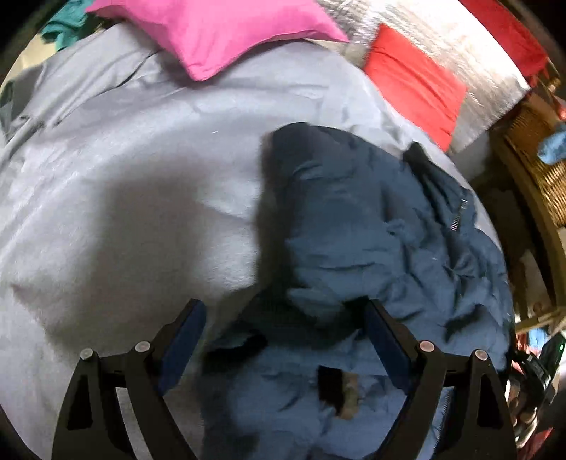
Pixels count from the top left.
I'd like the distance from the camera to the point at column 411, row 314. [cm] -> 11.3cm, roughly.
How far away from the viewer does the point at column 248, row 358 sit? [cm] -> 9.6cm or so.
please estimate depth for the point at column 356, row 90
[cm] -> 32.4cm.
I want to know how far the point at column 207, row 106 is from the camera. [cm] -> The camera is 18.5cm from the point at column 207, row 106.
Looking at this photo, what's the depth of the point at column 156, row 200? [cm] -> Close to 13.0cm.
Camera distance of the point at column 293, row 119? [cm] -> It's about 24.4cm away.
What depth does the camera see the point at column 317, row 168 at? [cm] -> That's 13.6cm.
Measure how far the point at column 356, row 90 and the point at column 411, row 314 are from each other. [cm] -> Estimated: 40.3cm.
